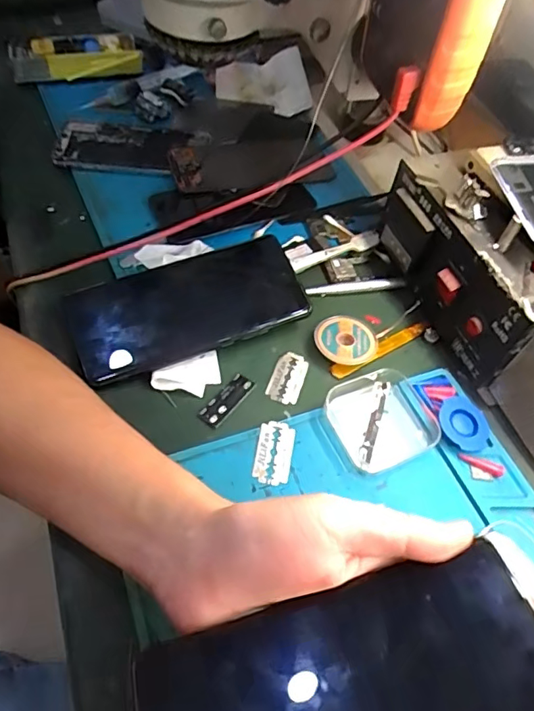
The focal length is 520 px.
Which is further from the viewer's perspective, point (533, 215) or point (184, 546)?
point (533, 215)

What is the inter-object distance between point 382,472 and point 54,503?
18.9cm

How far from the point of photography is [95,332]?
16.35 inches

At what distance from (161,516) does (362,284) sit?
262 mm

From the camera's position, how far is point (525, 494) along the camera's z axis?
0.325 meters

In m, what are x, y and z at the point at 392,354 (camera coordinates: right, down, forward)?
(0.092, -0.001, 0.386)

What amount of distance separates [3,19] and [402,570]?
679 mm

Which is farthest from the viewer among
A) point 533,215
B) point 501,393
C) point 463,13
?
point 501,393

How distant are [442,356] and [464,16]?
0.219 metres

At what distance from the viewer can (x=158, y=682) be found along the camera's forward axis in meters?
0.206

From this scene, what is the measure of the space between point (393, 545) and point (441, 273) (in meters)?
0.210

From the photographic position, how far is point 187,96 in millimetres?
540

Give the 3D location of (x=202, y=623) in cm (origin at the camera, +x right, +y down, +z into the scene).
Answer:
(-2.7, 11.3, 22.1)

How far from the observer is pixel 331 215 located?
0.455 meters

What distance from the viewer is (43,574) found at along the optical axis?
960 millimetres

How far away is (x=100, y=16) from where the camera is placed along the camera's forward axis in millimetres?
664

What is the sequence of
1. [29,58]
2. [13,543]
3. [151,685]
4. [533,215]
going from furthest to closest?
[13,543] > [29,58] > [533,215] > [151,685]

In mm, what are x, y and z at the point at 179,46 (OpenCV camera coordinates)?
(-61, -213, 361)

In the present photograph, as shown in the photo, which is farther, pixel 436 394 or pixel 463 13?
pixel 436 394

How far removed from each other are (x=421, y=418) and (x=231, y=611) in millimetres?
192

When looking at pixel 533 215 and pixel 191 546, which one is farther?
pixel 533 215

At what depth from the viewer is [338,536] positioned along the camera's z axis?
0.695 ft

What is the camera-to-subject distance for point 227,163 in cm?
46.8
